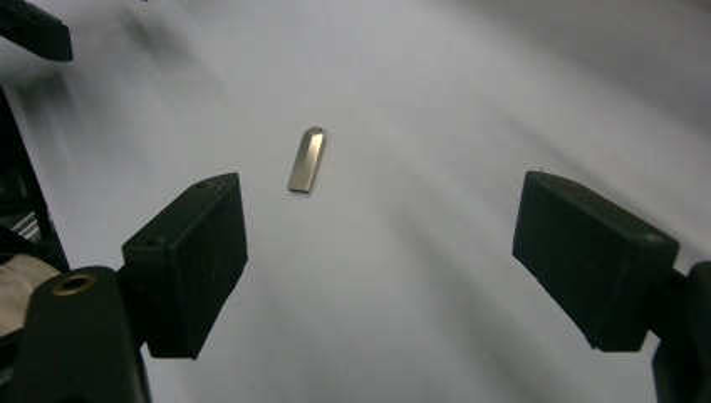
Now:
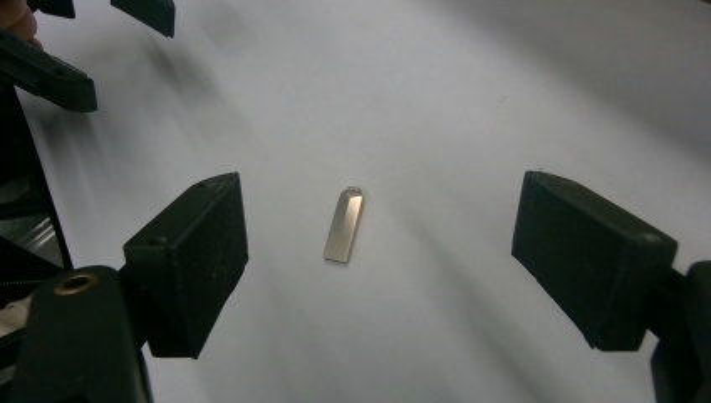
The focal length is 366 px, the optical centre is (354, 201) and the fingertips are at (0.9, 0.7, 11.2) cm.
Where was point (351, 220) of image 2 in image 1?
[313, 154]
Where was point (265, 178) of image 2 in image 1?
[236, 127]
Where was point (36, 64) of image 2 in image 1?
[13, 9]
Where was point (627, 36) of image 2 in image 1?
out of view
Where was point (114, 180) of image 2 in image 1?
[93, 142]
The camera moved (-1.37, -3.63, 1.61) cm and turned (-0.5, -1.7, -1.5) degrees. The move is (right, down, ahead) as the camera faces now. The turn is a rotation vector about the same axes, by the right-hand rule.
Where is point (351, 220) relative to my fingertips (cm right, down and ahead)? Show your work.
Match in image 1: (313, 154)
Lens distortion: small
Corrected for the turn = (313, 154) rotated by (0.5, 1.7, 1.5) degrees = (325, 150)
Disparity in y = 150 - 220 = -70 px
Pixels from centre = 150 - 201 = -51 px
Depth = (focal length * move down - pixels from centre * move ahead) / disparity = (366 * (-3.63) - (-51) * 1.61) / (-70) = (-1328.58 - (-82.11)) / (-70) = -1246.47 / (-70) = 17.8 cm
Right of the camera = (x - centre x) * depth / focal length = (351 - 354) * 17.8 / 366 = -0.1 cm
Down from the camera = (y - centre y) * depth / focal length = (220 - 201) * 17.8 / 366 = 0.9 cm
From the fingertips = (right, down, depth) - fingertips = (-0.1, 0.9, 17.8) - (0.9, 0.7, 11.2) = (-1.0, 0.2, 6.6) cm
Between the fingers? no
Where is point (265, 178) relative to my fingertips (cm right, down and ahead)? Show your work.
Match in image 1: (236, 127)
Lens distortion: small
Corrected for the turn = (236, 127) rotated by (0.5, 1.7, 1.5) degrees = (250, 121)
Disparity in y = 121 - 178 = -57 px
Pixels from centre = 121 - 201 = -80 px
Depth = (focal length * move down - pixels from centre * move ahead) / disparity = (366 * (-3.63) - (-80) * 1.61) / (-57) = (-1328.58 - (-128.8)) / (-57) = -1199.78 / (-57) = 21.0 cm
Right of the camera = (x - centre x) * depth / focal length = (265 - 354) * 21.0 / 366 = -5.1 cm
Down from the camera = (y - centre y) * depth / focal length = (178 - 201) * 21.0 / 366 = -1.3 cm
From the fingertips = (right, down, depth) - fingertips = (-5.1, -1.3, 21.0) - (0.9, 0.7, 11.2) = (-6.0, -2.0, 9.8) cm
Between the fingers? no
